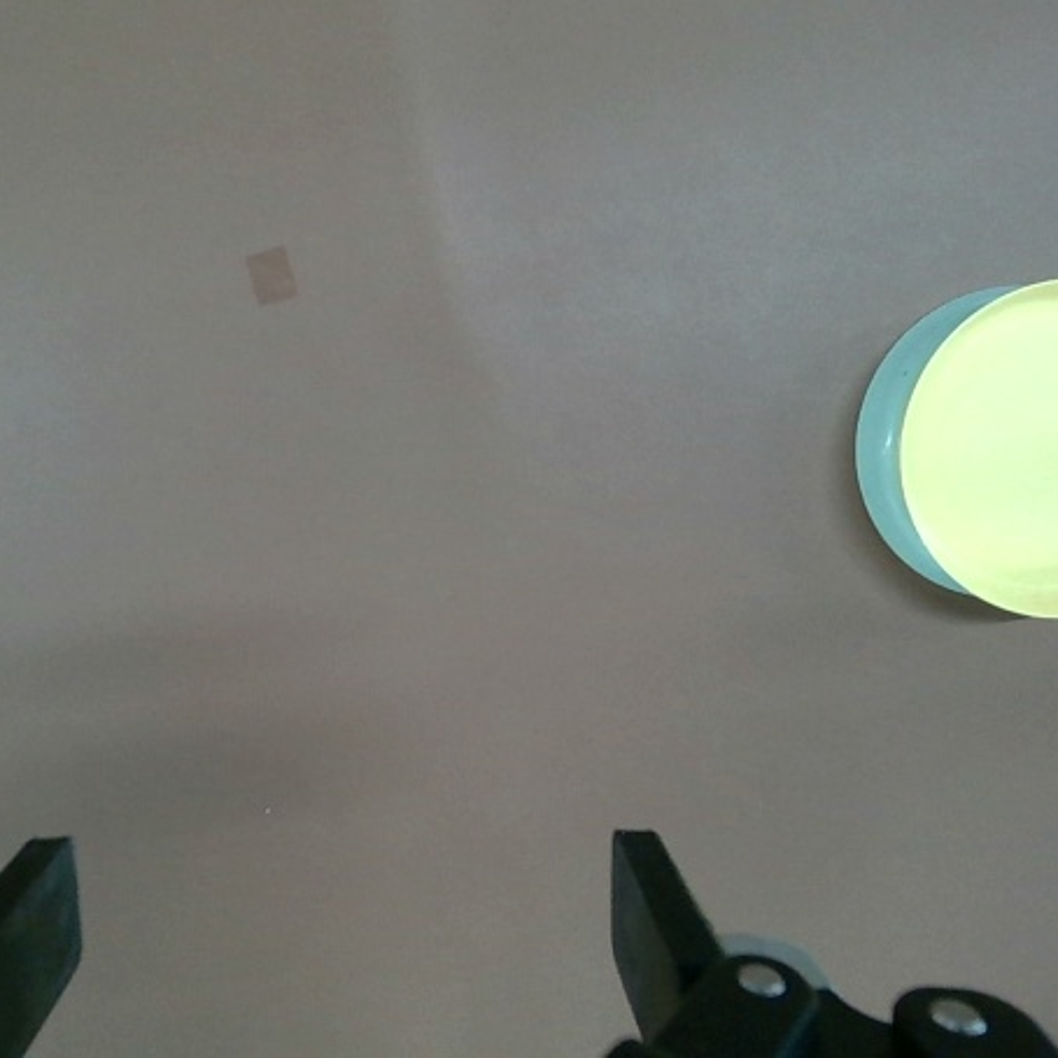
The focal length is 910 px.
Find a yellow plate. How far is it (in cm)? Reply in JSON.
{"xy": [1021, 434], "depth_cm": 51.3}
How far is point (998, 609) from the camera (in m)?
0.533
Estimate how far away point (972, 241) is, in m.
0.513
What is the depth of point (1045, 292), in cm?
49.2
